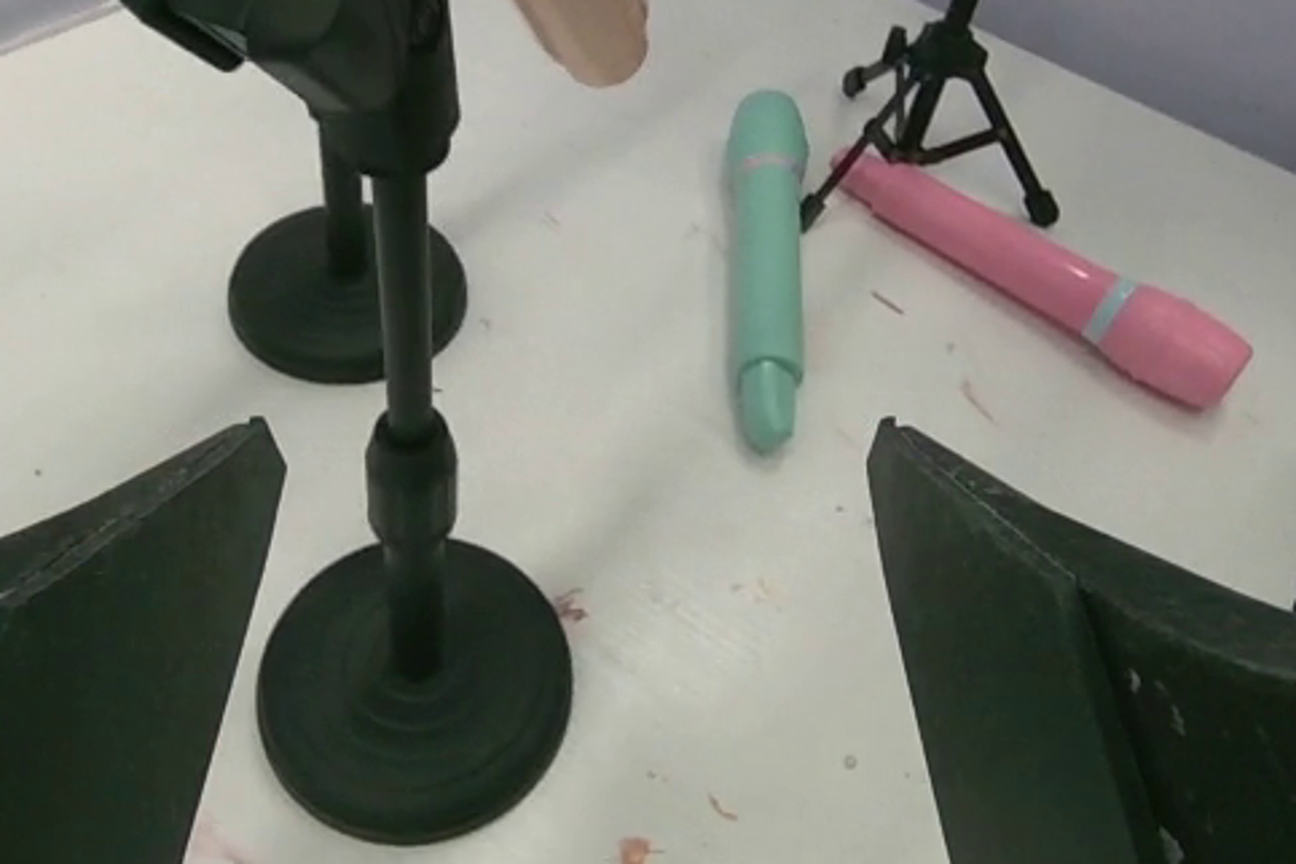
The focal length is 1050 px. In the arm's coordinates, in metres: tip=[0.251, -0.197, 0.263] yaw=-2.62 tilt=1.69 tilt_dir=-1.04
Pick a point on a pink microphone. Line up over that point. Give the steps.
Pink microphone: at (1160, 336)
Where the gripper would land: below the image
Error right in the image ≈ 0.293 m
Error up in the image ≈ 0.264 m
Image right, in the arm's axes = (cos(yaw), sin(yaw)) = (cos(-2.62), sin(-2.62)) = (-0.867, -0.498)
Image up, in the arm's axes = (-sin(yaw), cos(yaw)) = (0.498, -0.867)
Move = error right × image right + error up × image up = 0.293 × (-0.867, -0.498) + 0.264 × (0.498, -0.867) = (-0.123, -0.375) m
Target = tip + move = (0.251, -0.197) + (-0.123, -0.375) = (0.128, -0.572) m
Length of the move = √((-0.123)² + (-0.375)²) = 0.395 m
Lined up before moving (within 0.02 m)? 0.395 ≥ 0.02, so no
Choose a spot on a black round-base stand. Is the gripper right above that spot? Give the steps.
Black round-base stand: at (301, 288)
Where the gripper would land: below the image
Error right in the image ≈ -0.115 m
Error up in the image ≈ 0.266 m
Image right, in the arm's axes = (cos(yaw), sin(yaw)) = (cos(-2.62), sin(-2.62)) = (-0.867, -0.498)
Image up, in the arm's axes = (-sin(yaw), cos(yaw)) = (0.498, -0.867)
Move = error right × image right + error up × image up = -0.115 × (-0.867, -0.498) + 0.266 × (0.498, -0.867) = (0.232, -0.173) m
Target = tip + move = (0.251, -0.197) + (0.232, -0.173) = (0.483, -0.370) m
Length of the move = √(0.232² + (-0.173)²) = 0.289 m
Lined up (within 0.02 m)? 0.289 ≥ 0.02, so no
